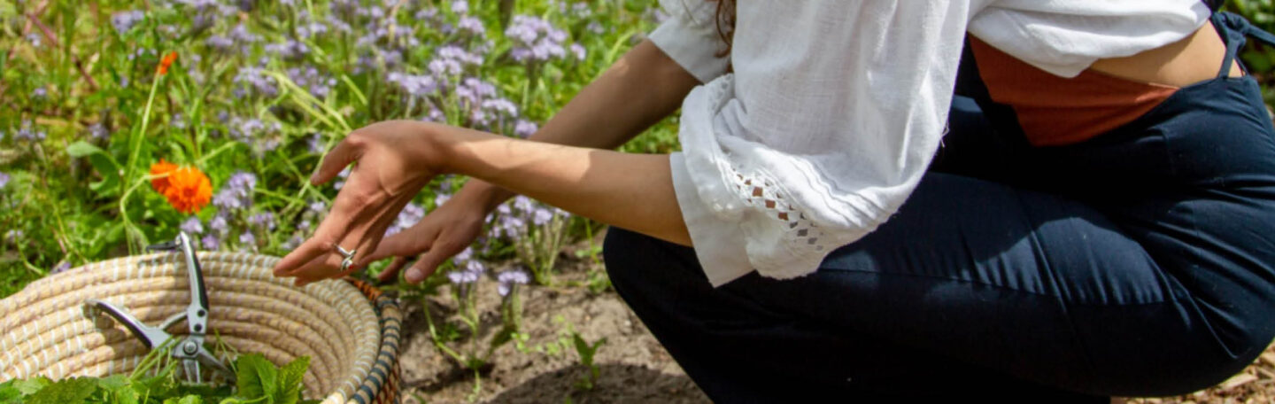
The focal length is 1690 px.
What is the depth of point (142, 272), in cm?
168.6
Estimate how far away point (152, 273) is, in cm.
169.2
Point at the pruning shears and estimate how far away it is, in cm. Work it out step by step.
Position in the image: (191, 316)
Edge pixels: (150, 246), (199, 381)
Apparent size = √((199 − 150)² + (381 − 246)²) = 144 px
True size ≈ 14.0 cm
Depth = focal length × true size / apparent size = 1690 × 14.0 / 144 = 164.3 cm
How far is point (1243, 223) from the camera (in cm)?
136.6
